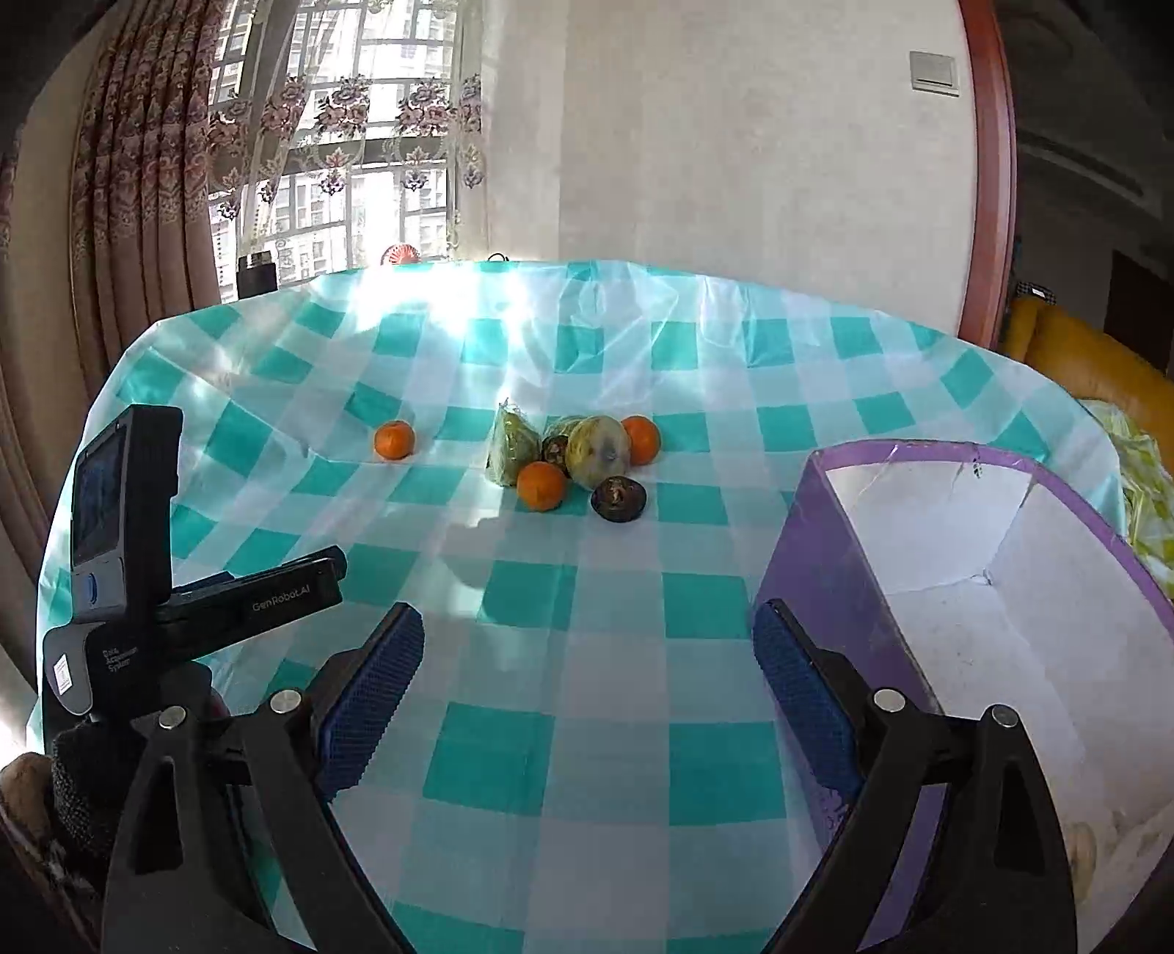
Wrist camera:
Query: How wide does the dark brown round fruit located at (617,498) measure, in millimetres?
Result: 39 millimetres
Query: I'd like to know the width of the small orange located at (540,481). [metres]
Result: 0.036 metres
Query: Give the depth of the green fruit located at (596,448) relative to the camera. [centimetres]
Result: 35.2 centimetres
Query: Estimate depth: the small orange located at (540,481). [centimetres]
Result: 33.5 centimetres
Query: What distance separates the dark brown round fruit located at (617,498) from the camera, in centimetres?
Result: 33.6 centimetres
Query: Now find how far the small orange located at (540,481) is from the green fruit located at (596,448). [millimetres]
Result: 52 millimetres
